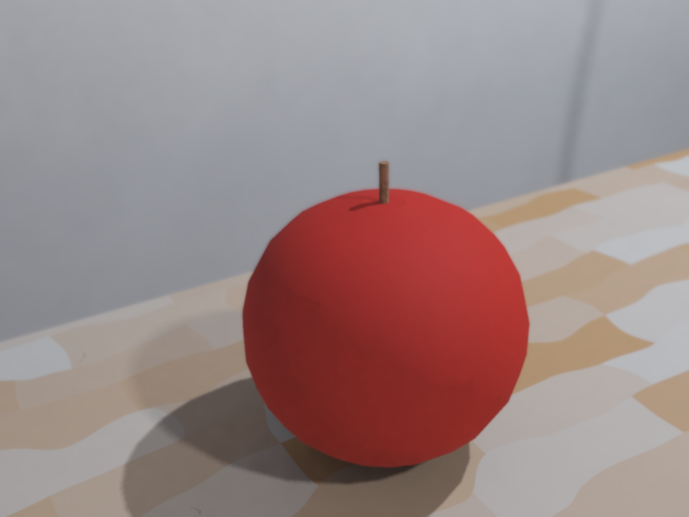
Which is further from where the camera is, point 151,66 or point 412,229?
point 151,66

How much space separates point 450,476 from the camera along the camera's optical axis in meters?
0.200

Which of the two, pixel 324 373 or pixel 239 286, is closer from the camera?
pixel 324 373

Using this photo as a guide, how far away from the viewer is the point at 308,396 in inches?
6.88

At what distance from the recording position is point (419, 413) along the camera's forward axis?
0.563ft

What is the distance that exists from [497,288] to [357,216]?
0.037 m

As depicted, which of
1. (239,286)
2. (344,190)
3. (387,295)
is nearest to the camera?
(387,295)

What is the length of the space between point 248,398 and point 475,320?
0.090 m

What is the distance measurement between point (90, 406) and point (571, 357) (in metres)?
0.152

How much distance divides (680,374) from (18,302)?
13.60 inches

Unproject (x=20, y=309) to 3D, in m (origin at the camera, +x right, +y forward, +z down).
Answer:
(-0.182, 0.433, 0.029)

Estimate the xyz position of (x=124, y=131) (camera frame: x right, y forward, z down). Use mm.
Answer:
(-123, 429, -71)

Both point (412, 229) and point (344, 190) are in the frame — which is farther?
point (344, 190)

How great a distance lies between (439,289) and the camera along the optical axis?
170 millimetres

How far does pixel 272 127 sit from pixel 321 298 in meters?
0.323

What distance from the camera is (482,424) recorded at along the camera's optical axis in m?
0.185

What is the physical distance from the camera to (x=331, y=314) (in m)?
0.170

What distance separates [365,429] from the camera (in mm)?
174

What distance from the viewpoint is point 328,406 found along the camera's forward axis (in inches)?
6.84

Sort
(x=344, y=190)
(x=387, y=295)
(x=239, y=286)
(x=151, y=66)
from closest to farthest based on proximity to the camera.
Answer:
(x=387, y=295) → (x=239, y=286) → (x=151, y=66) → (x=344, y=190)

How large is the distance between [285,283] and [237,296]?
119 millimetres

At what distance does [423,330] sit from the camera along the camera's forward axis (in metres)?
0.167

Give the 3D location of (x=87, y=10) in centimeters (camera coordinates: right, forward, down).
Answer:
(-13.3, 39.6, -12.8)
